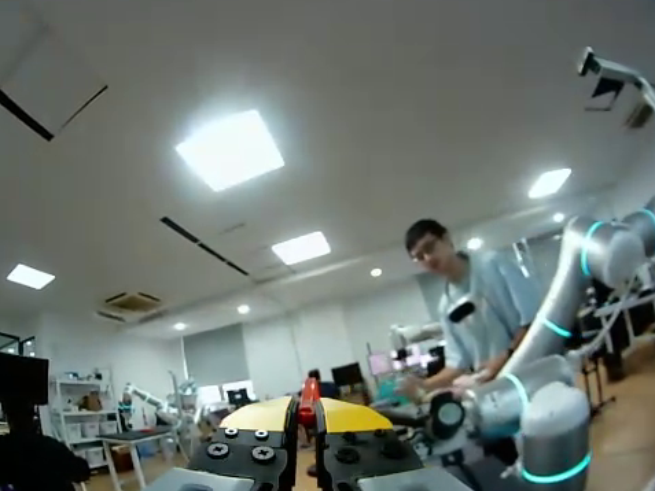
Q: What's the distance to the spot at pixel (250, 44) from the camera position? Roughly is fine. Answer in a sentence.
A: It's 1.2 m away.
Q: Does the spot at pixel (227, 365) appear closer to the camera than the spot at pixel (168, 174) in this picture? Write 1 for yes and 0 for no.
A: 0
Q: Checking: how far is the spot at pixel (250, 44) from the spot at pixel (176, 115)? Roughly is fine. Answer in a sentence.
A: My estimate is 0.6 m.
Q: Give me the depth of the spot at pixel (403, 211). Roughly is fine. Tell me briefly.
A: Close to 3.3 m.
Q: dist the spot at pixel (272, 361) to the spot at pixel (227, 365)? Roughly is fine. Tell me briefly.
A: Looks like 0.9 m.
Q: How far back from the lens is the spot at pixel (272, 361)? Roughly is fine. Answer in a sentence.
A: The camera is 4.9 m from the spot at pixel (272, 361).
Q: depth from camera for the spot at pixel (176, 115)
Roughly is fine. Tell me briefly.
A: 1.4 m from the camera.
